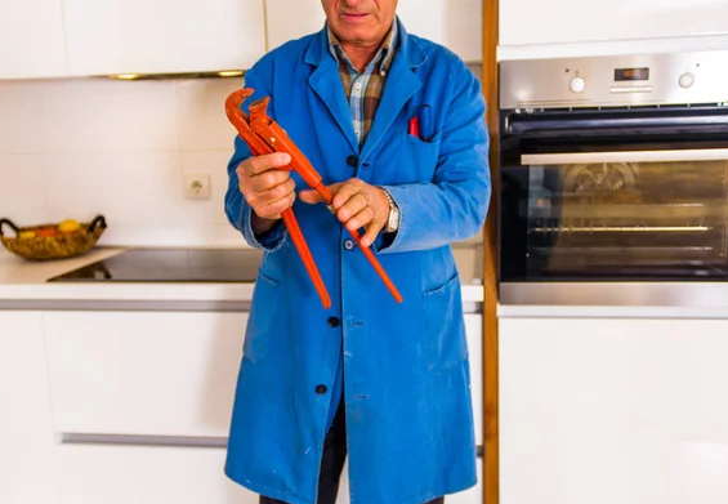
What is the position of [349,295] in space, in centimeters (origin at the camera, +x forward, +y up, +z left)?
(108, -7, 2)

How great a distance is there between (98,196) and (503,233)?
114 centimetres

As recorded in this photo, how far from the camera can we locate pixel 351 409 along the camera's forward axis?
3.62 feet

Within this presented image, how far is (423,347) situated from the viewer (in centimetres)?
112

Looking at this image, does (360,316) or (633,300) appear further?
(633,300)

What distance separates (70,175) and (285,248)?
1071 millimetres

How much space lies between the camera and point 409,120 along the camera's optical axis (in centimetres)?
109

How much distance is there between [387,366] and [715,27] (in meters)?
0.90

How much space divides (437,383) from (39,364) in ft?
3.05

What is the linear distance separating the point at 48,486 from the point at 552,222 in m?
1.27

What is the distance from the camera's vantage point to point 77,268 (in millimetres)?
1653

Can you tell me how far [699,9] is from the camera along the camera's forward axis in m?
1.32

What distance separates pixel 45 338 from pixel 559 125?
1.18 meters

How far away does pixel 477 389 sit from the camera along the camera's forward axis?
1.45 metres

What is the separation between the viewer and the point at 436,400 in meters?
1.15

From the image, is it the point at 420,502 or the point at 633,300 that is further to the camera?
the point at 633,300

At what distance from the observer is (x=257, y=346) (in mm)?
1162

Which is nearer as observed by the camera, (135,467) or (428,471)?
(428,471)

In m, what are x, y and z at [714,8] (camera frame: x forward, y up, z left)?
(1.32, 0.46, -0.66)

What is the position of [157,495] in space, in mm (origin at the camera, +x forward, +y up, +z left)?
(1581, -548, 464)

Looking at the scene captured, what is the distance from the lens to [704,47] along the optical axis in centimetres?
133
